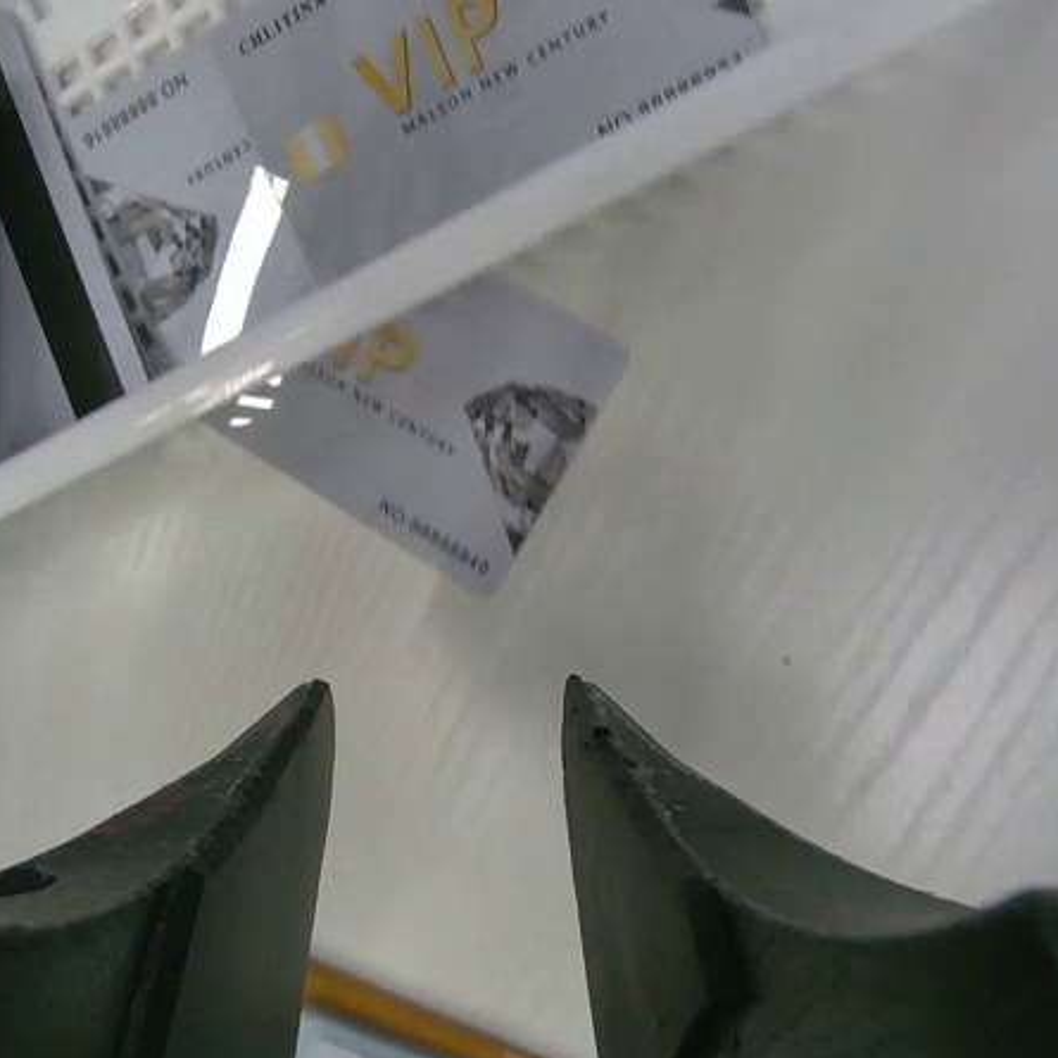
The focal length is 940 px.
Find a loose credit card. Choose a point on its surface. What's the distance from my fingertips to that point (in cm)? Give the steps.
Where the fingertips would meet: pixel (447, 705), depth ≈ 14.9 cm
Loose credit card: pixel (460, 438), depth ≈ 17.5 cm
Ahead = object depth - fingertip depth = 17.5 - 14.9 = 2.6 cm
Right of the fingertips ≈ 0.2 cm
Down from the fingertips ≈ -4.6 cm
Total distance = sqrt(ahead^2 + right^2 + down^2) = sqrt(2.6^2 + 0.2^2 + (-4.6)^2) = 5.3 cm
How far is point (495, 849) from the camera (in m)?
0.19
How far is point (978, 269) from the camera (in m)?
0.15
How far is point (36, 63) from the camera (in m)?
0.18
